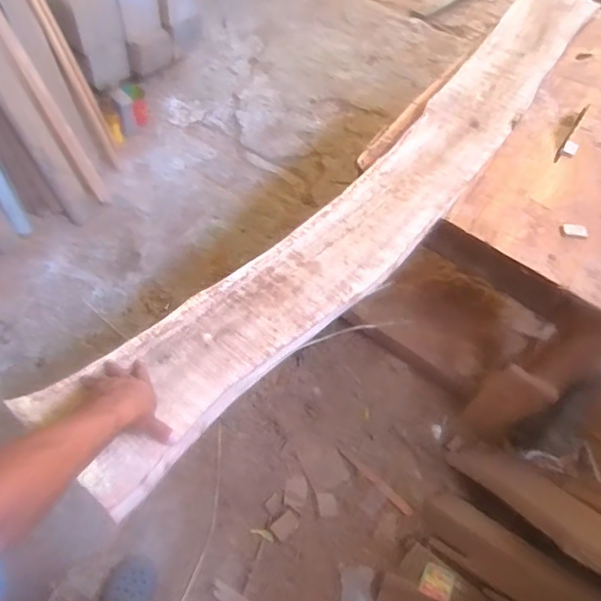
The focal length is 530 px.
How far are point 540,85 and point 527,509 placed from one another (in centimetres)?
111.1

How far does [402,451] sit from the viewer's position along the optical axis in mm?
1570

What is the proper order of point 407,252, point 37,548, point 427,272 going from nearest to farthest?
point 407,252, point 37,548, point 427,272

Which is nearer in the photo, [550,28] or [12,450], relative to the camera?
[12,450]

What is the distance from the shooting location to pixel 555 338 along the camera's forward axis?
53.05 inches

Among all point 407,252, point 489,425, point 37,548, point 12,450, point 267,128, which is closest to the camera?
point 12,450

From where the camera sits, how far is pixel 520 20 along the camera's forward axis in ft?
5.207

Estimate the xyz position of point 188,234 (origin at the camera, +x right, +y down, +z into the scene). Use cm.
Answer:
(-42.7, -25.1, 198.5)

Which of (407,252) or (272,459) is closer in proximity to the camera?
(407,252)

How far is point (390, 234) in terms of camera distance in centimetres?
101.0

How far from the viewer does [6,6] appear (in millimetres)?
1916

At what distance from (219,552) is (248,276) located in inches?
34.03

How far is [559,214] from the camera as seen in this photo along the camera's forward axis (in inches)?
46.25

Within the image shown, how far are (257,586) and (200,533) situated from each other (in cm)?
19.8

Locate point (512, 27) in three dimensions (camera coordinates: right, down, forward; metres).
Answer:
(0.619, -0.799, 1.555)

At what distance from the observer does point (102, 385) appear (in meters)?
0.664

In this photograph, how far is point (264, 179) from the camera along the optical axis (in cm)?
218.9

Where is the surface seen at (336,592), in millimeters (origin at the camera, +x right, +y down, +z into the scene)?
(90, 743, 1354)

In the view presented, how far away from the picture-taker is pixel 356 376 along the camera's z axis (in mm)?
1654

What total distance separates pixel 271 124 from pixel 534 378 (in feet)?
5.251

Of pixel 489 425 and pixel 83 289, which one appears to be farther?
pixel 83 289

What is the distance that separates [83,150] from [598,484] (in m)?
2.053

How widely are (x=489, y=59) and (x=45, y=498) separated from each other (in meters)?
1.470
